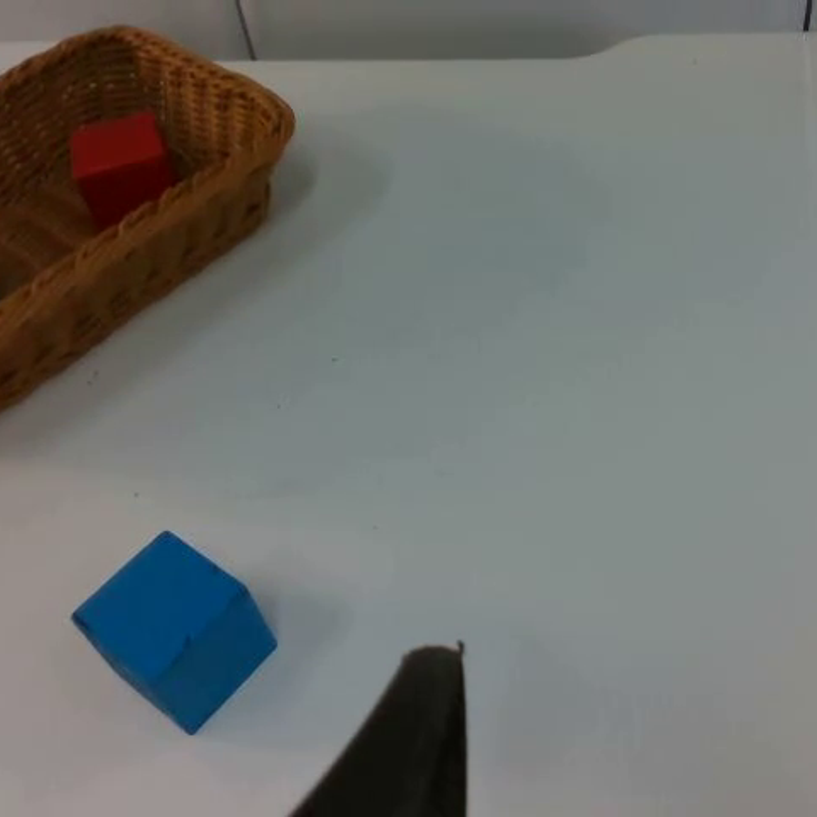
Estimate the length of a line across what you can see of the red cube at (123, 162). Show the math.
True span ≈ 5.2 cm
Edge pixels: (77, 185), (164, 142)
Span in the image = √((164 − 77)² + (185 − 142)²) = 97 px
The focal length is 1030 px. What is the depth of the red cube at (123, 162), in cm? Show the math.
Depth = focal length × true span / span in the image = 1030 × 5.2 / 97 = 55.2 cm
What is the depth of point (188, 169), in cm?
65.1
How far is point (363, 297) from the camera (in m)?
0.577
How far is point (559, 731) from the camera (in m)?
0.406
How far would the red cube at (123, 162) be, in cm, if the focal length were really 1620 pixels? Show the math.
Depth = focal length × true span / span in the image = 1620 × 5.2 / 97 = 86.8 cm
